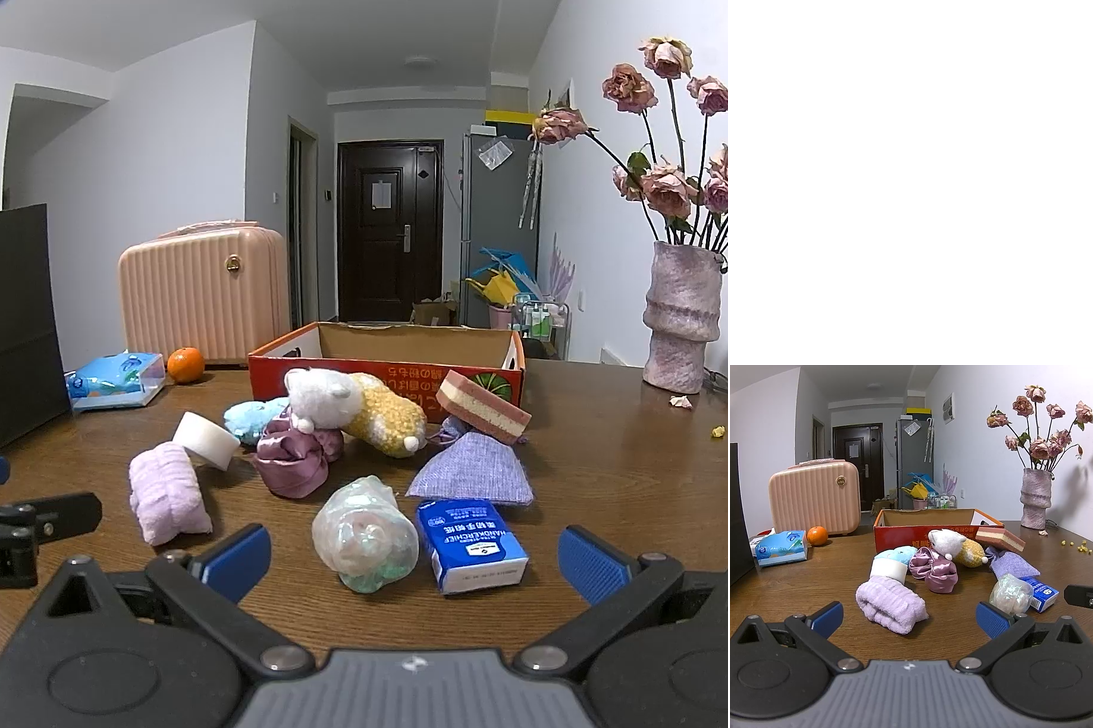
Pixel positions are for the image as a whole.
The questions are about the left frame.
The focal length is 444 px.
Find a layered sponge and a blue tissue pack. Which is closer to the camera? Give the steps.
Layered sponge: pixel (484, 405), depth ~ 37.0 cm
Blue tissue pack: pixel (476, 546), depth ~ 26.5 cm
Compare the depths: 26.5 < 37.0
Answer: blue tissue pack
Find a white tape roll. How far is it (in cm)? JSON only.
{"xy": [207, 441], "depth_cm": 35.5}
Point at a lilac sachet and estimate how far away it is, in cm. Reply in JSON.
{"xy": [476, 468], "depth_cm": 34.2}
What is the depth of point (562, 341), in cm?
214.9
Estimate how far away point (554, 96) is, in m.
2.074
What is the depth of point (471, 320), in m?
3.240
